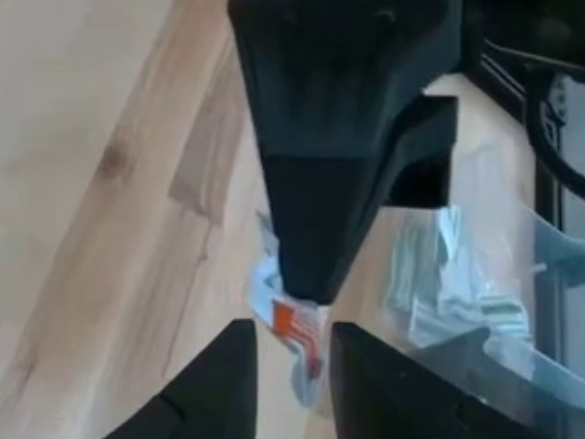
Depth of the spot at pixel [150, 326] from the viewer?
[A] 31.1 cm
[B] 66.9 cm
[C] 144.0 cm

A

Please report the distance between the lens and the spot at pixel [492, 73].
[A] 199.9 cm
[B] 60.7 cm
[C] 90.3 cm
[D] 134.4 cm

B

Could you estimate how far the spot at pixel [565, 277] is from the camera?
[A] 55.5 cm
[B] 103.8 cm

A

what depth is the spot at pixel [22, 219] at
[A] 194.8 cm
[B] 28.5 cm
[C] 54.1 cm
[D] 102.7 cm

B

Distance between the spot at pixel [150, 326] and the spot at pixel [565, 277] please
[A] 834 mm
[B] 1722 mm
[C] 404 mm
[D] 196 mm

C

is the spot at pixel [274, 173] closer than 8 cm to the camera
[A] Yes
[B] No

B

